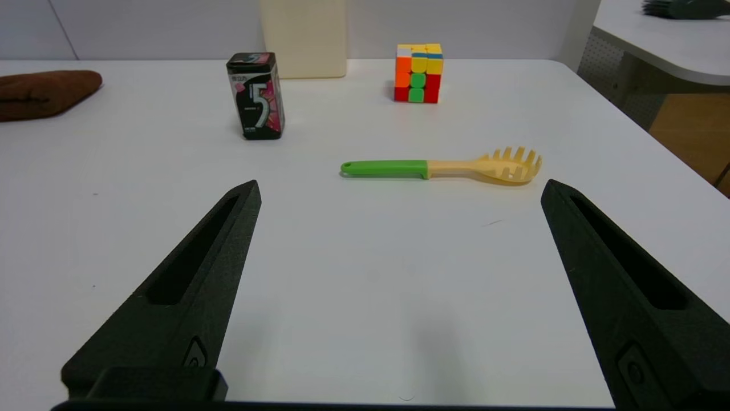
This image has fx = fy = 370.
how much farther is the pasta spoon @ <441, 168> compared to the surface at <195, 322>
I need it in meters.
Compared with the surface at <195, 322>, the pasta spoon @ <441, 168> is farther from the lens by 0.25 m.
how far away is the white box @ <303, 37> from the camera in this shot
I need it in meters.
In this image, the depth of the white box @ <303, 37> is roughly 0.50 m.
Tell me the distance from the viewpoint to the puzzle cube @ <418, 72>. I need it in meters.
The puzzle cube @ <418, 72> lies at roughly 0.44 m from the camera.
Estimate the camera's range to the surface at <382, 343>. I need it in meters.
Looking through the camera, the surface at <382, 343> is about 0.21 m away.
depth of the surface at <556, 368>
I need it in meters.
From the viewpoint of this photo, the surface at <556, 368> is 0.19 m away.
